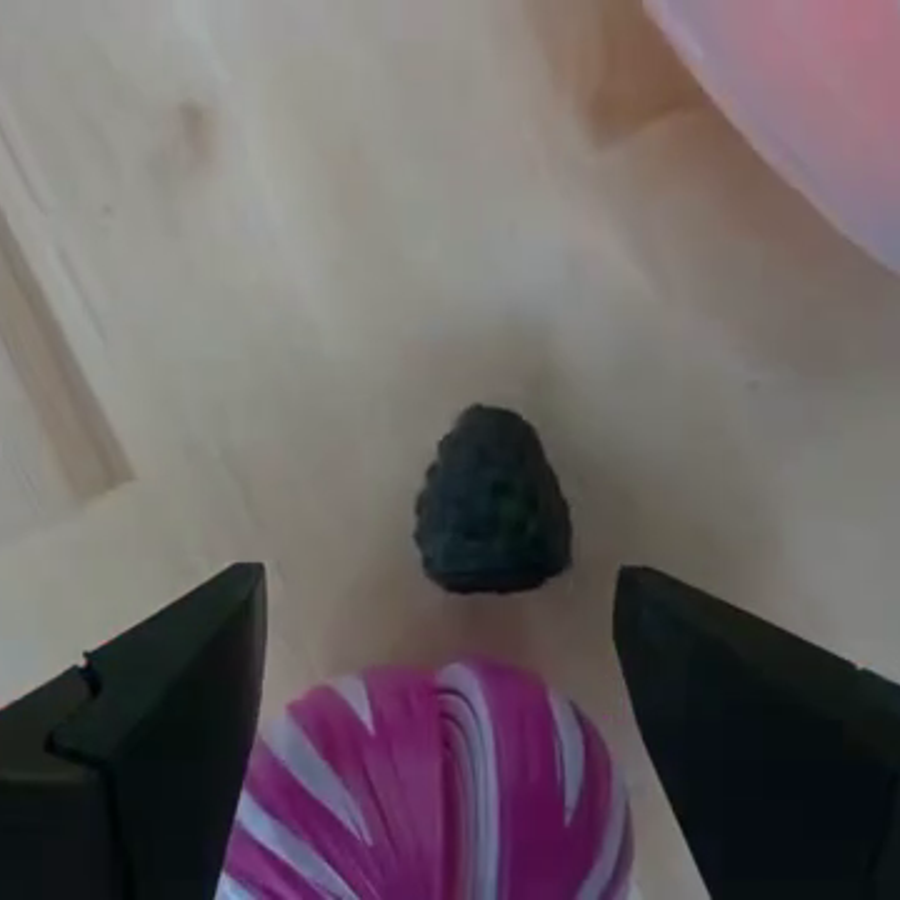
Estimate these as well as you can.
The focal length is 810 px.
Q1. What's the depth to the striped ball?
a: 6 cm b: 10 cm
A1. b

